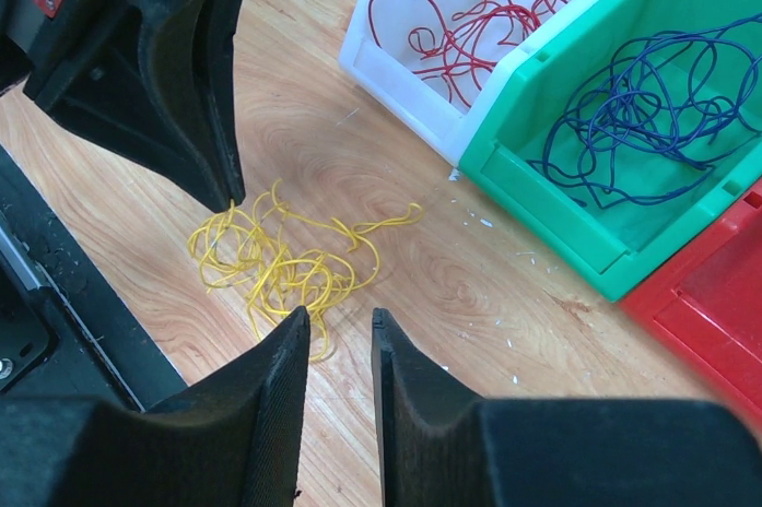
> Would the part of the red tray at pixel (730,303) survive a crop that discards the right half of the image?
no
> Would the green tray at pixel (595,234) be left of centre in a horizontally flipped copy of this image?
yes
